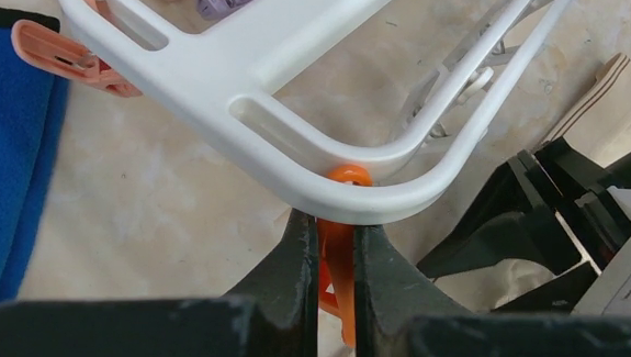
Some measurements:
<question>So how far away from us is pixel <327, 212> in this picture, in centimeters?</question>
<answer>11.4</answer>
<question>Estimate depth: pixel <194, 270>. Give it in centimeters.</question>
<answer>24.0</answer>
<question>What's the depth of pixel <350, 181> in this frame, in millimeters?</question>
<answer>118</answer>
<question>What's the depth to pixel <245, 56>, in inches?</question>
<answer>5.0</answer>
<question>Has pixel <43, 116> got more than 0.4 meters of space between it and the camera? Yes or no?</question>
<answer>No.</answer>
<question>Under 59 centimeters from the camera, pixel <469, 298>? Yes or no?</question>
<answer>Yes.</answer>
